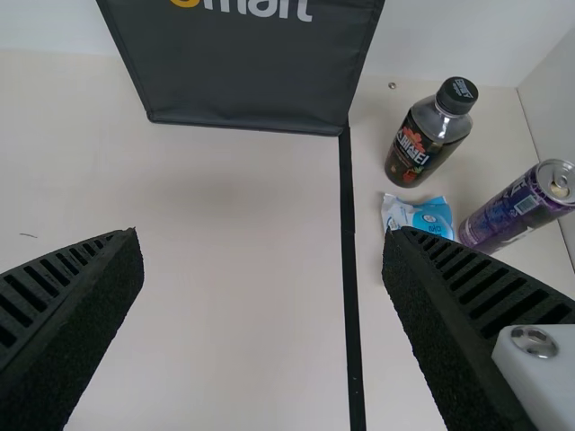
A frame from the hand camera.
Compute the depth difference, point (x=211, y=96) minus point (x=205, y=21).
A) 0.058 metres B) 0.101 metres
B) 0.101 metres
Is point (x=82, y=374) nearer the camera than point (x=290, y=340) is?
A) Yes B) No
A) Yes
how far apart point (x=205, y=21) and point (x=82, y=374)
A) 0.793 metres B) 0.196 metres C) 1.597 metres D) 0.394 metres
D) 0.394 metres
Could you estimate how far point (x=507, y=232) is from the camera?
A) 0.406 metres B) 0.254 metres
A) 0.406 metres
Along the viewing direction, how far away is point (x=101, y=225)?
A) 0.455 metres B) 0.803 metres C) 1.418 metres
A) 0.455 metres
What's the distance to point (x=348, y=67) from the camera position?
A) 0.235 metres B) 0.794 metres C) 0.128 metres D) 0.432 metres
D) 0.432 metres
